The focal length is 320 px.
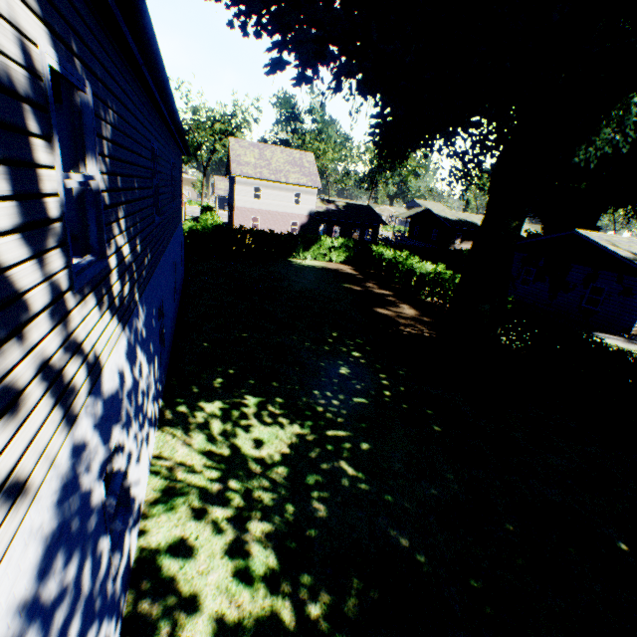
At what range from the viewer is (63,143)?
806cm

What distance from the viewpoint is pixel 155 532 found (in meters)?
5.20

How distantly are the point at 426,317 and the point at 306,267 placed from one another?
12.2 m

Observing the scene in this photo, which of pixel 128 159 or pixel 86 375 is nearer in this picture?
pixel 86 375

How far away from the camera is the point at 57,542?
220 cm

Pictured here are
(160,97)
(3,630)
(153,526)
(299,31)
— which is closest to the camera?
(3,630)

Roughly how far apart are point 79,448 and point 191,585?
342cm

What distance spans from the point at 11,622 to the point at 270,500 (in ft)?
15.7

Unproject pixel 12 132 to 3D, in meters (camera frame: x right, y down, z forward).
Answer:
(-1.59, -0.97, 1.66)

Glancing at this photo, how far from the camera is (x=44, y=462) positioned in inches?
79.1

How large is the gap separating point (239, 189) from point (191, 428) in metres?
35.9

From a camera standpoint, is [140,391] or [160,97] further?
[160,97]

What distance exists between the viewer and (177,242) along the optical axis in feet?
45.6

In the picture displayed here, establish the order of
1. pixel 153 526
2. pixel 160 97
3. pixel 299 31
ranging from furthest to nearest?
pixel 299 31
pixel 160 97
pixel 153 526

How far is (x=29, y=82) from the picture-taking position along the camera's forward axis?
1819 millimetres

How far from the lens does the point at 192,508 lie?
5676 mm

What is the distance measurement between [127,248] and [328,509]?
559 cm

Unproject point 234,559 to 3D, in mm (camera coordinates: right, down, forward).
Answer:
(-1313, 3768, 4973)

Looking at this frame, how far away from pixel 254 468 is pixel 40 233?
19.6 ft

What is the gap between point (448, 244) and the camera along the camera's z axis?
1989 inches

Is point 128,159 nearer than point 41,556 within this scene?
No

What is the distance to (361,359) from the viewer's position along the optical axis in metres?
12.1

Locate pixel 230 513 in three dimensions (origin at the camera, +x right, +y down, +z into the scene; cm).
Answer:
(-157, 347, 568)
